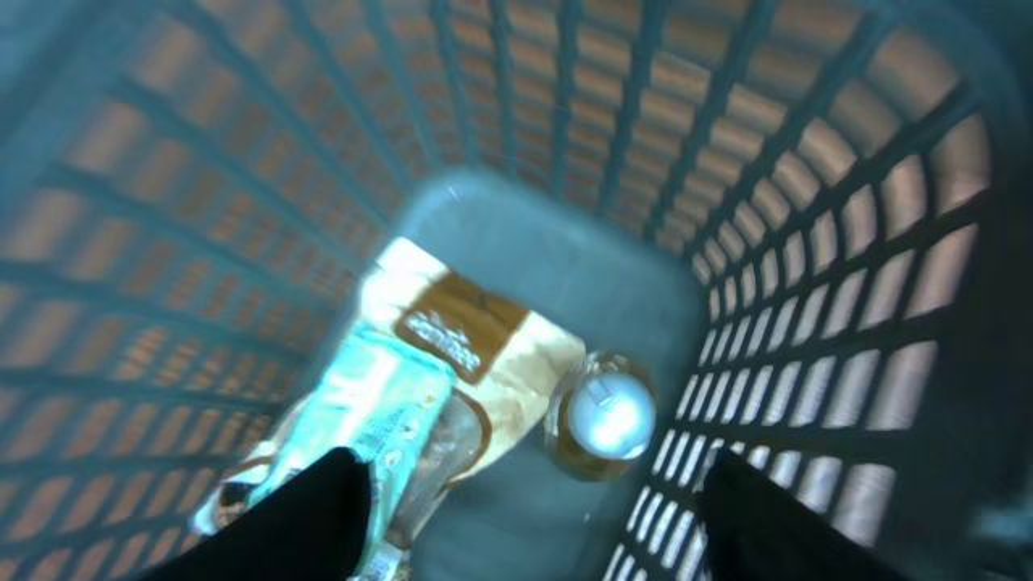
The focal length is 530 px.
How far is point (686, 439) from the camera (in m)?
0.290
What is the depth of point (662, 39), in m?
0.206
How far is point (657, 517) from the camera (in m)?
0.276
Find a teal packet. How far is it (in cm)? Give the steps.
Pixel: (375, 405)
Edge pixels: (304, 410), (412, 472)
Apparent size = √((412 − 304)² + (472 − 410)²) = 125 px
Actual size ≈ 7.2 cm
Distance = focal length × actual size ÷ apparent size = 530 × 7.2 ÷ 125 = 30.5 cm
